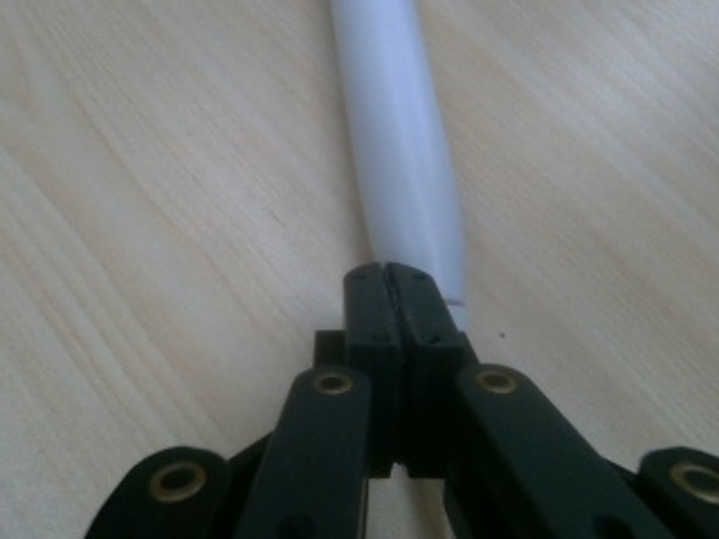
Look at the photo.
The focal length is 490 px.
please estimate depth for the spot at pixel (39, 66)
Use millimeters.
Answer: The spot at pixel (39, 66) sits about 138 mm away.
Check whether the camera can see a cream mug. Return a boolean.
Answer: False
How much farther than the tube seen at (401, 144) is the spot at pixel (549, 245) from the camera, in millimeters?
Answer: That's about 31 mm.
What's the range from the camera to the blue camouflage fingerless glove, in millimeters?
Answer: This photo doesn't show any blue camouflage fingerless glove.
